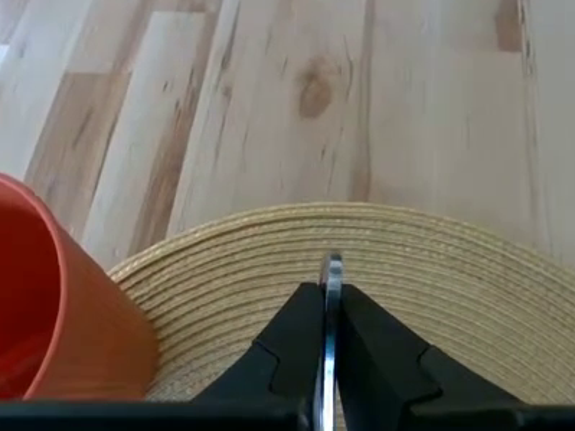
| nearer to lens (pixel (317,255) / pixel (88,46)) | Pixel (317,255) |
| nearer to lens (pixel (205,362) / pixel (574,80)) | Pixel (205,362) |
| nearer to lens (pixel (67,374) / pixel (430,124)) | Pixel (67,374) |
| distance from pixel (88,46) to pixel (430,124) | 8.5 inches |
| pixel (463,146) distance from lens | 9.7 inches |
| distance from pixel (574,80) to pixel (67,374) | 11.0 inches |
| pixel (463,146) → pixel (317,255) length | 3.9 inches |
